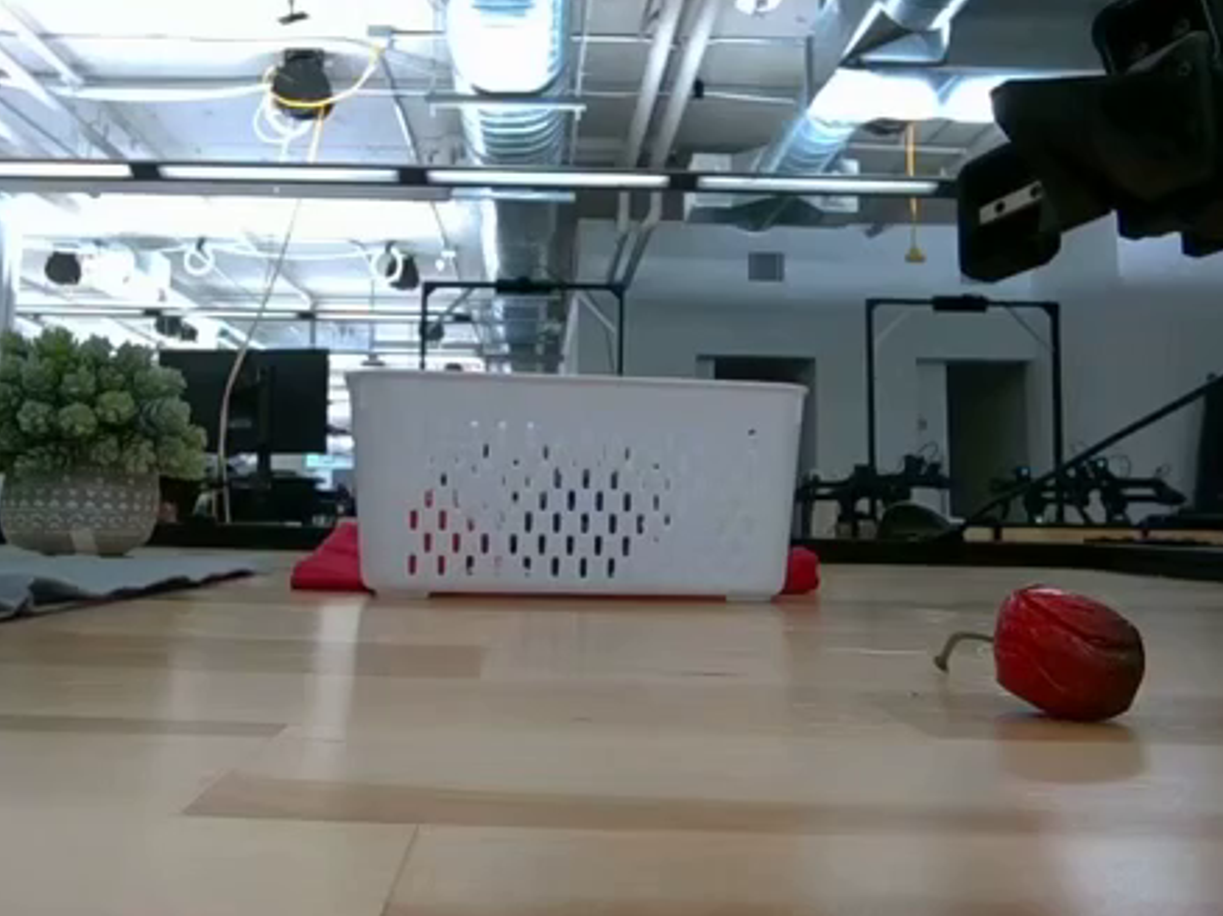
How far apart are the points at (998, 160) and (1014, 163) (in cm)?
0.9
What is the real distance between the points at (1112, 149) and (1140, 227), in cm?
6.5
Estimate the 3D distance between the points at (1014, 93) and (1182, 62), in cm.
6.9
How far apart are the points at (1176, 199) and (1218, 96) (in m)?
0.055
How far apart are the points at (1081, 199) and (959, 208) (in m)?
0.087
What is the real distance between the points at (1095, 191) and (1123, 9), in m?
0.095
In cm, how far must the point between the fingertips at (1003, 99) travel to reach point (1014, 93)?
0.6
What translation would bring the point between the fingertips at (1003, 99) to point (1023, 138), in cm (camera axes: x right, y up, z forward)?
1.1, -1.3, 0.7
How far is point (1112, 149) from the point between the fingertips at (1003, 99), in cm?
4.4
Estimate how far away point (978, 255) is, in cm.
45.5
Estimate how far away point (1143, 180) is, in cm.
35.3
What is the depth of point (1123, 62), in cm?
40.7
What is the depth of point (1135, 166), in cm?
34.9
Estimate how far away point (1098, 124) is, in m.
0.345
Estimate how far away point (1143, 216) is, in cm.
39.0
